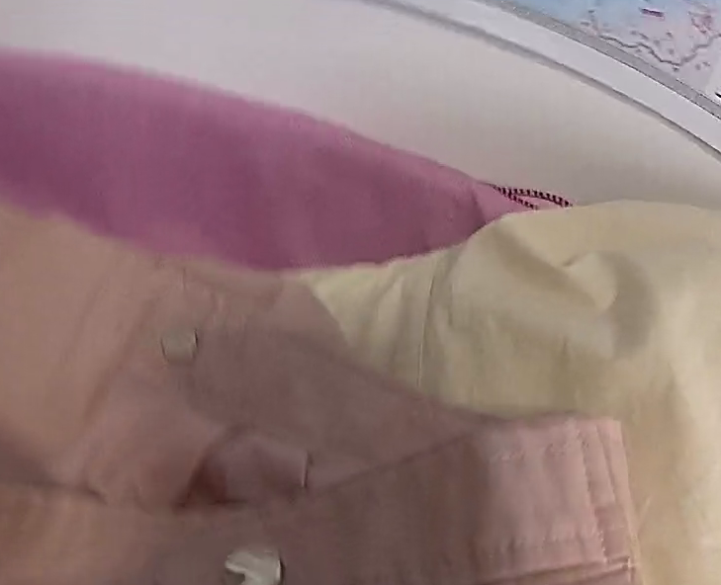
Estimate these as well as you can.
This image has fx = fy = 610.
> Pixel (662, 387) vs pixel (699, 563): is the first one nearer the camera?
nope
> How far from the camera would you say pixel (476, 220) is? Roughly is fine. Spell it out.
two hundred sixty-one millimetres
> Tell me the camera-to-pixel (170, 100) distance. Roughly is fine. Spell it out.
two hundred ninety-seven millimetres
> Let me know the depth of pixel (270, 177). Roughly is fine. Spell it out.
two hundred eighty-nine millimetres
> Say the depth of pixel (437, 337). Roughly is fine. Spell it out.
one hundred sixty-eight millimetres
